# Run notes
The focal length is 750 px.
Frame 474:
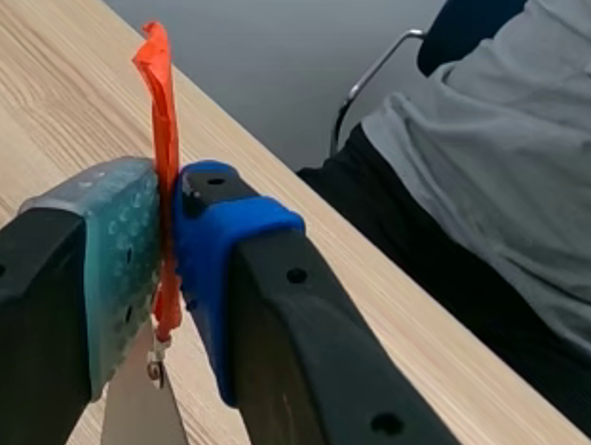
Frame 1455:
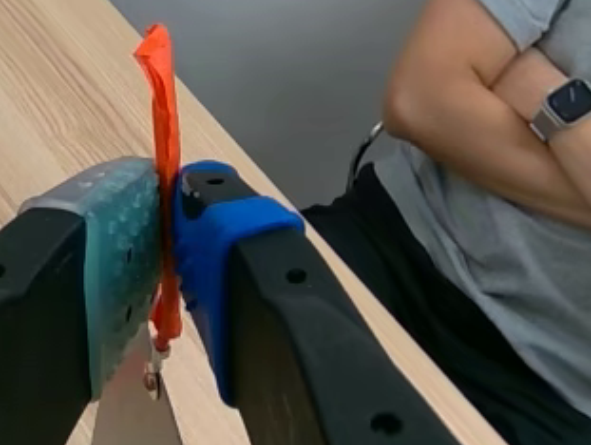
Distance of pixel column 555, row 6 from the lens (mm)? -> 727
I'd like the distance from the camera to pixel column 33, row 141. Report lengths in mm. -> 557
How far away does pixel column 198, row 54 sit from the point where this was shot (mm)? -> 1048
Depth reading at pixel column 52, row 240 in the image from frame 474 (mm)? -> 91
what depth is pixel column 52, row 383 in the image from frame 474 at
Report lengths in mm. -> 95
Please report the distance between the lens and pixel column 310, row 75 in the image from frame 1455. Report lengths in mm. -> 1078
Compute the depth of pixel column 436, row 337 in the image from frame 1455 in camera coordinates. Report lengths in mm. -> 830
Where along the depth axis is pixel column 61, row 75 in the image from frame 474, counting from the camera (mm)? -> 566
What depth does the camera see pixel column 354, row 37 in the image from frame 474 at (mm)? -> 1043
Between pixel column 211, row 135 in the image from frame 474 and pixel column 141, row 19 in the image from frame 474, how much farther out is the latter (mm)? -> 413
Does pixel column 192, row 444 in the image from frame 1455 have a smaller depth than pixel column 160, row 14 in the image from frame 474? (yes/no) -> Yes.
